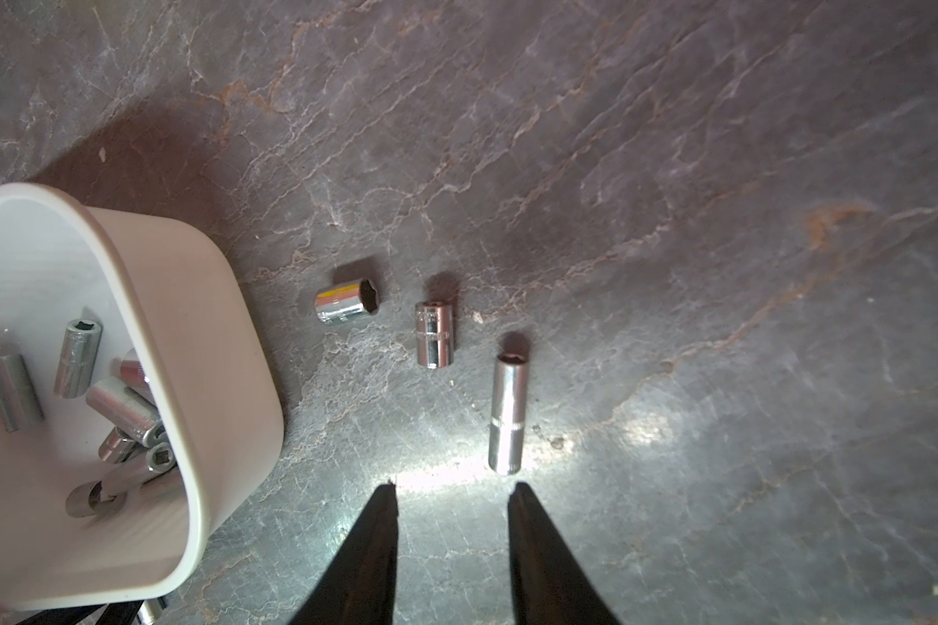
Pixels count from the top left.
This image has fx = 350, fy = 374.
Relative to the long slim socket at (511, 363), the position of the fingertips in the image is lower.
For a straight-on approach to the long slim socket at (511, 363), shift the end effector 2.6 cm right and 0.2 cm up.
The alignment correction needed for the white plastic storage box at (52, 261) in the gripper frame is 21.9 cm left and 2.2 cm up.
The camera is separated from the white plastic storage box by 19.2 cm.
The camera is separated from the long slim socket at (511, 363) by 14.7 cm.
